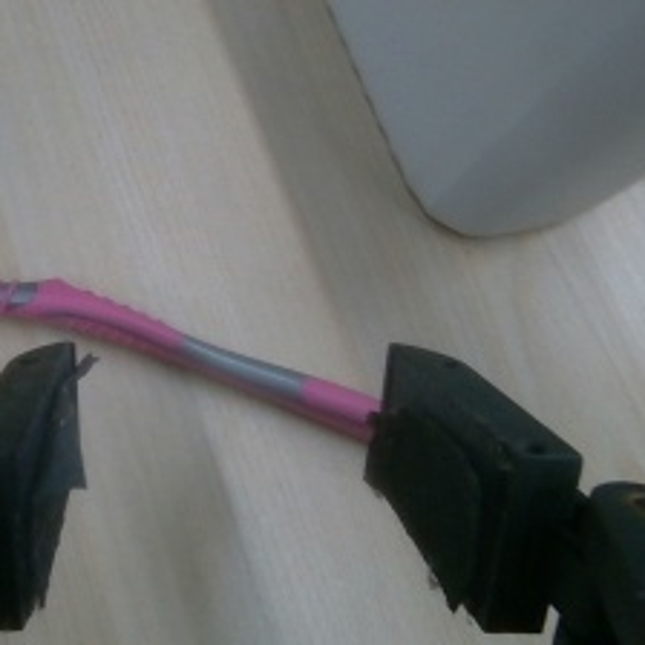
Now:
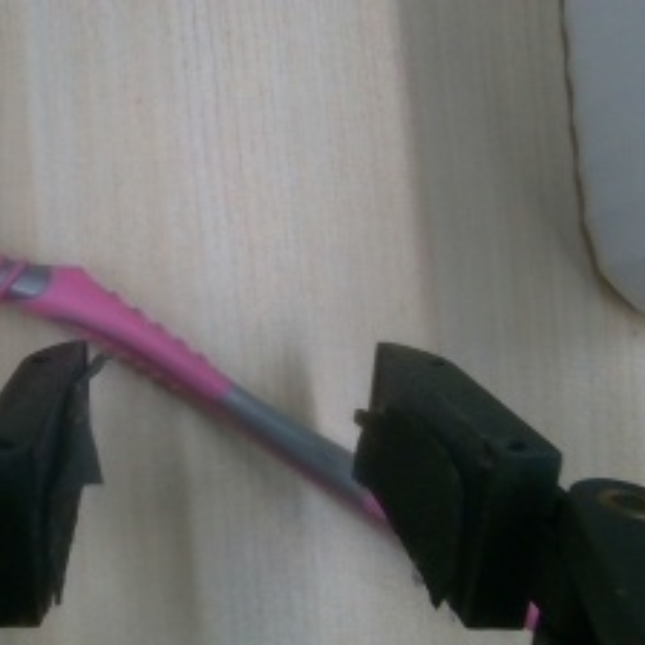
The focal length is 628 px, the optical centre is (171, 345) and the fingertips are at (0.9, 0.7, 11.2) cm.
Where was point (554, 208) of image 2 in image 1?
[384, 183]
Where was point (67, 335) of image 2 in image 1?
[57, 334]
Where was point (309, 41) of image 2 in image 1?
[183, 106]
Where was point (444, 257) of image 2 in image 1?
[317, 228]
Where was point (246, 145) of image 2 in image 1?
[155, 180]
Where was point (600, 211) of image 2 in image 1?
[412, 171]
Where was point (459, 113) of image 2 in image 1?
[299, 132]
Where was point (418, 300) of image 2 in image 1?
[306, 260]
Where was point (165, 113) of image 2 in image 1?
[93, 171]
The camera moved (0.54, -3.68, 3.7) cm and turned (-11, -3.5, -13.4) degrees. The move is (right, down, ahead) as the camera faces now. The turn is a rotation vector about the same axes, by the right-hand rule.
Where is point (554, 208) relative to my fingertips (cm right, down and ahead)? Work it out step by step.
Match in image 1: (384, 183)
Lens distortion: small
Corrected for the turn = (384, 183) rotated by (11, 3.5, 13.4) degrees = (493, 106)
Disparity in y = 106 − 208 = -102 px
Pixels from centre = 106 − 345 = -239 px
Depth = (focal length × move down − pixels from centre × move ahead) / disparity = (628 × (-3.68) − (-239) × 3.7) / (-102) = (-2311.04 − (-884.3)) / (-102) = -1426.74 / (-102) = 14.0 cm
Right of the camera = (x − centre x) × depth / focal length = (554 − 171) × 14.0 / 628 = 8.5 cm
Down from the camera = (y − centre y) × depth / focal length = (208 − 345) × 14.0 / 628 = -3.1 cm
Offset = (right, down, depth) − fingertips = (8.5, -3.1, 14.0) − (0.9, 0.7, 11.2) = (7.6, -3.8, 2.8) cm
Is that point where the fingertips would close? no
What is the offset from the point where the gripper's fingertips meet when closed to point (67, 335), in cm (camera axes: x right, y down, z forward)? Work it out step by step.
Match in image 1: (57, 334)
Lens distortion: small
Corrected for the turn = (57, 334) rotated by (11, 3.5, 13.4) degrees = (114, 191)
Disparity in y = 191 − 335 = -144 px
Pixels from centre = 191 − 345 = -154 px
Depth = (focal length × move down − pixels from centre × move ahead) / disparity = (628 × (-3.68) − (-154) × 3.7) / (-144) = (-2311.04 − (-569.8)) / (-144) = -1741.24 / (-144) = 12.1 cm
Right of the camera = (x − centre x) × depth / focal length = (67 − 171) × 12.1 / 628 = -2.0 cm
Down from the camera = (y − centre y) × depth / focal length = (335 − 345) × 12.1 / 628 = -0.2 cm
Offset = (right, down, depth) − fingertips = (-2.0, -0.2, 12.1) − (0.9, 0.7, 11.2) = (-2.9, -0.9, 0.9) cm
Is that point where the fingertips would close? maybe
